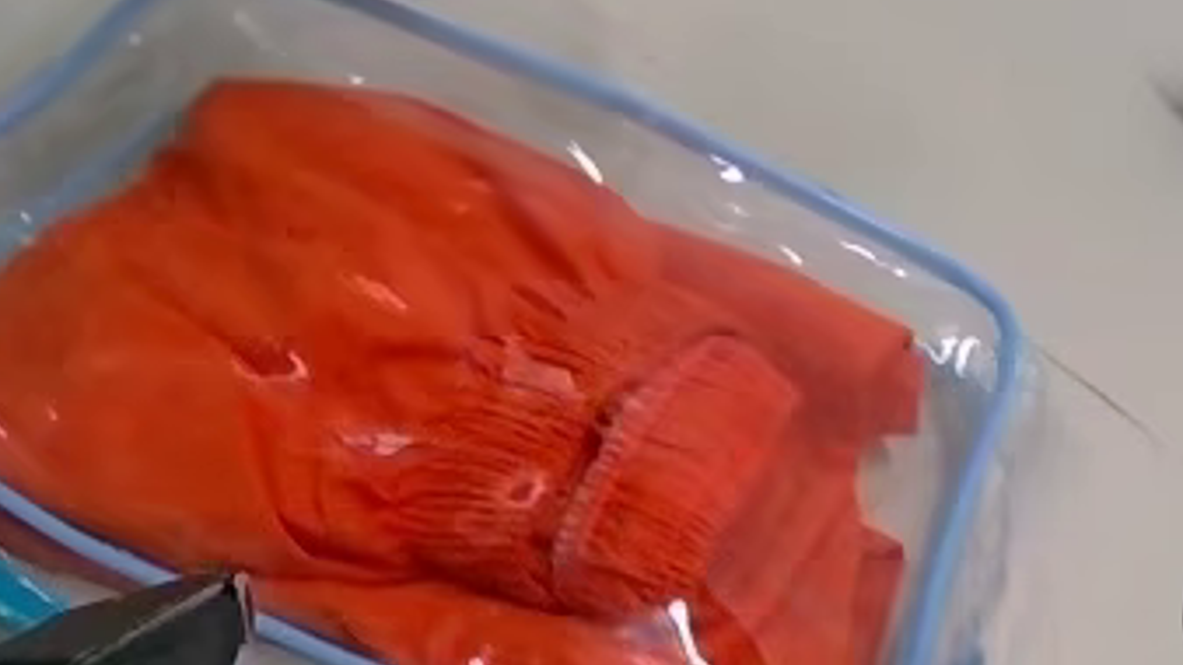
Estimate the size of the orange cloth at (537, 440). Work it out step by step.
Physical size ≈ 19.7 cm
Edges: (55, 228), (894, 597)
Size in pixels = √((894 - 55)² + (597 - 228)²) = 917 px
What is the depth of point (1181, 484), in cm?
34.5
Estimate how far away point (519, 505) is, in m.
0.260
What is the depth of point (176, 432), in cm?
26.2
